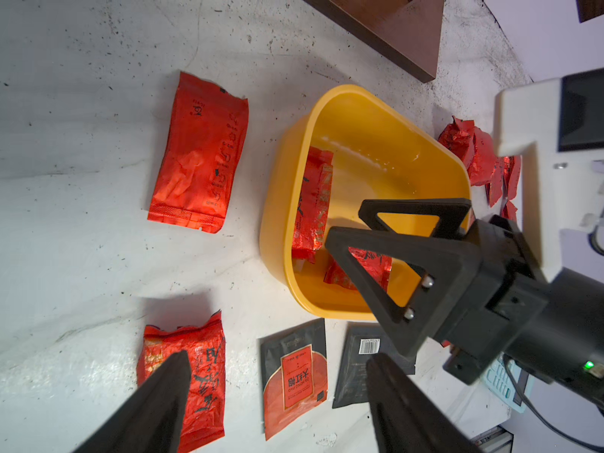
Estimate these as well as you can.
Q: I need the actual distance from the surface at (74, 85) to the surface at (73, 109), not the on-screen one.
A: 1.4 centimetres.
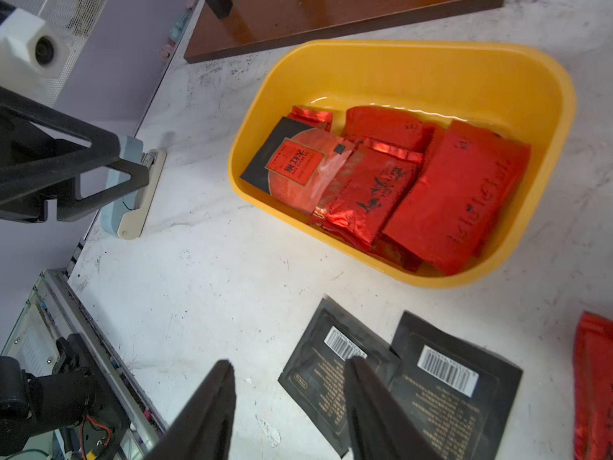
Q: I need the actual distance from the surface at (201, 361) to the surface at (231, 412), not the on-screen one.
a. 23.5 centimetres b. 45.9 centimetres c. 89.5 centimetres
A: a. 23.5 centimetres
